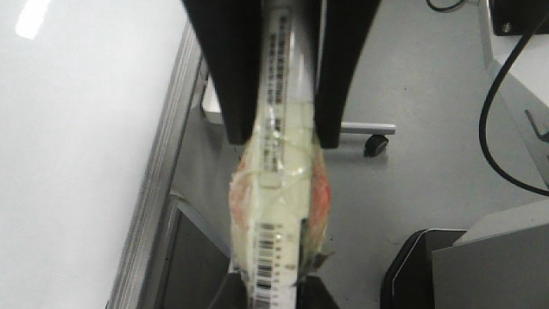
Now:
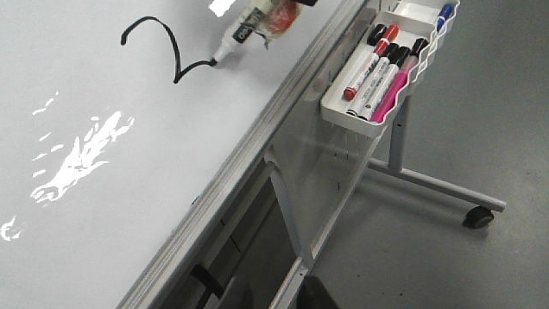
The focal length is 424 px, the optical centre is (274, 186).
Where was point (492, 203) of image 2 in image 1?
[384, 129]
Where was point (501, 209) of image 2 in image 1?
[393, 131]
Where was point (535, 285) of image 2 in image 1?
[438, 189]
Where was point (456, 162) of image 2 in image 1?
hidden
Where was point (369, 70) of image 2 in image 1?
hidden
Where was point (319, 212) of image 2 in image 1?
hidden
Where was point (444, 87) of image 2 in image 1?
hidden
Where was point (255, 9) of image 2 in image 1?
moved
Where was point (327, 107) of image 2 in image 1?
[211, 112]
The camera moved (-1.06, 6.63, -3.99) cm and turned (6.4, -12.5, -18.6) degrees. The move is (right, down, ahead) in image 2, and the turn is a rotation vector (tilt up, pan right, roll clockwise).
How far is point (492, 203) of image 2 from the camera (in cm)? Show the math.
Match in image 1: (384, 129)
Lens distortion: small
Corrected for the turn = (384, 129) rotated by (-6.4, 12.5, 18.6) degrees = (494, 230)
Parallax in y = 230 - 203 = 27 px
Pixels from centre = 230 - 186 = 44 px
Depth = (focal length * move down - pixels from centre * move ahead) / parallax = (424 * 6.63 - 44 * (-3.99)) / 27 = (2811.12 - (-175.56)) / 27 = 2986.68 / 27 = 110.6 cm
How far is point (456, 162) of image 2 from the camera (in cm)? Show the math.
Match in image 1: hidden, so can't triangulate
Depth ~ 127.2 cm
